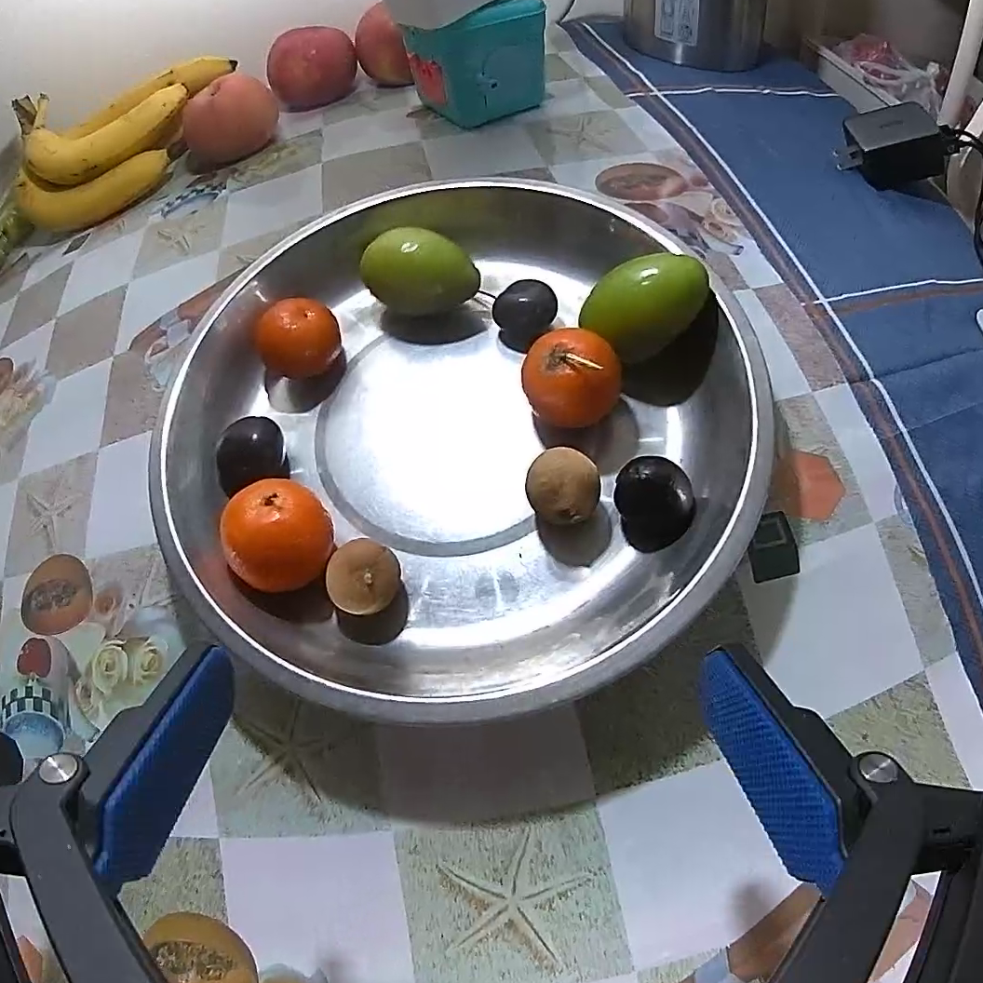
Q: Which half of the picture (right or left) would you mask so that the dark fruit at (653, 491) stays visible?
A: Left
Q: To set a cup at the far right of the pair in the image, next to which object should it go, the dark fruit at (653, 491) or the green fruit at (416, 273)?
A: The dark fruit
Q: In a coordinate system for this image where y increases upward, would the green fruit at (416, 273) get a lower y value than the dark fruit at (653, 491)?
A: No
